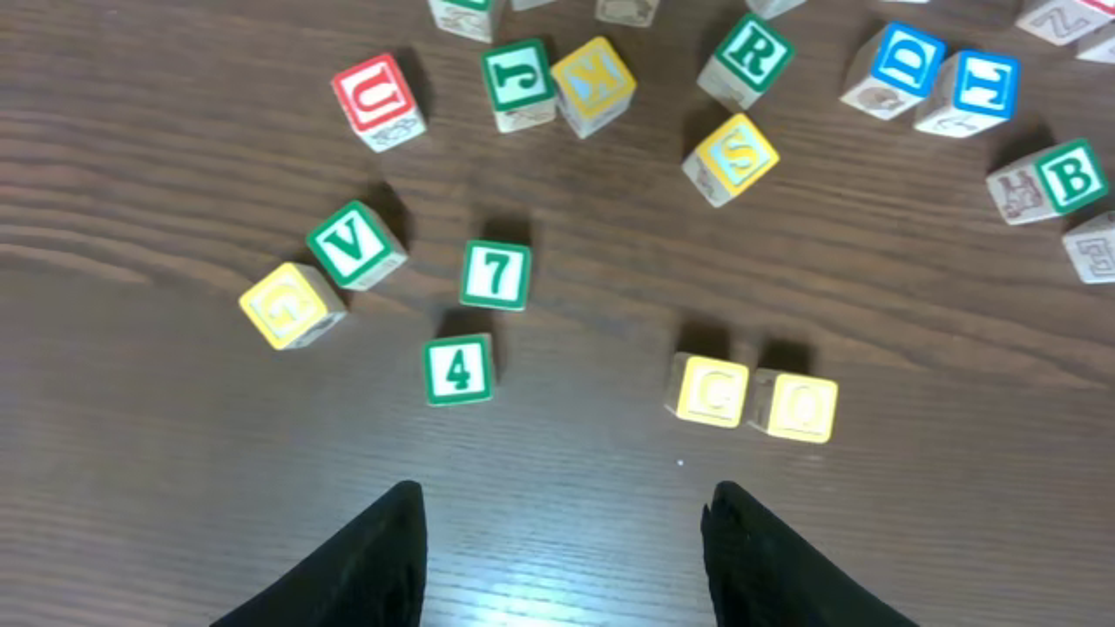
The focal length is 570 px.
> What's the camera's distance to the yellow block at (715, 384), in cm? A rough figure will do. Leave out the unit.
27
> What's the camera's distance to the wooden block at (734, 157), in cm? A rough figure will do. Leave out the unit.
27
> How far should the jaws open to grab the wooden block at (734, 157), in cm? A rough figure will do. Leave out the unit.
4
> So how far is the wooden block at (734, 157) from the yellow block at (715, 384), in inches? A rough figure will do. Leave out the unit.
4
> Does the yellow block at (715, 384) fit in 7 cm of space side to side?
yes
